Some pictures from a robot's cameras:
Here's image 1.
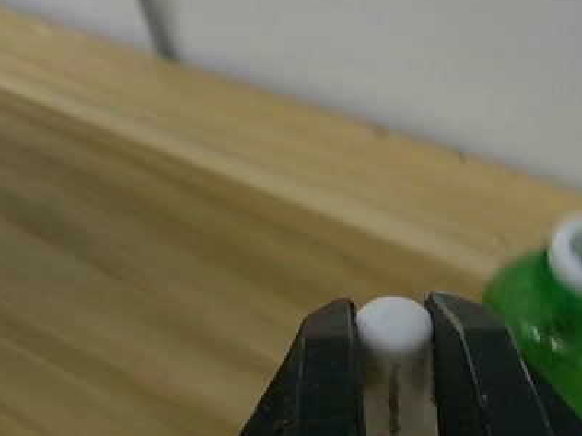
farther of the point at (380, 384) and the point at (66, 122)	The point at (66, 122)
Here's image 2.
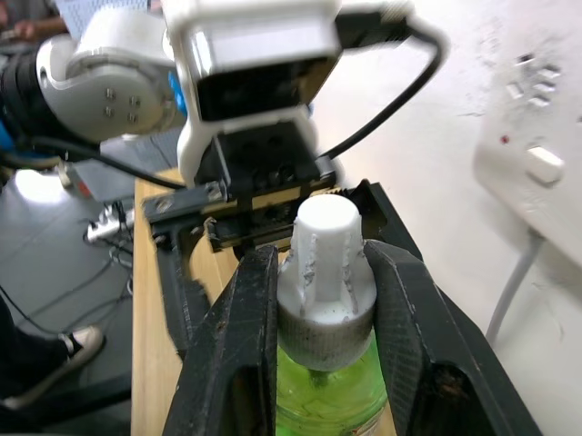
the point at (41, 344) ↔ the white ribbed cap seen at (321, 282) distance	113.9 centimeters
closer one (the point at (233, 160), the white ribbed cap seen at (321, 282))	The white ribbed cap seen at (321, 282)
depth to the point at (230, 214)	14.2 centimeters
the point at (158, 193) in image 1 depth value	25.9 centimeters
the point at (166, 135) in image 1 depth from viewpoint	28.8 centimeters
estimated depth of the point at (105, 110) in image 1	30.8 centimeters
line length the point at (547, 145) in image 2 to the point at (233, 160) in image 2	19.6 centimeters
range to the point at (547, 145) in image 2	21.4 centimeters
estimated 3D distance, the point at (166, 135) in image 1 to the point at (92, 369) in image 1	12.9 centimeters
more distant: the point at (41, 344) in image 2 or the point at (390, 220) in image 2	The point at (41, 344) in image 2
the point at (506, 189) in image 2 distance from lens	26.0 centimeters
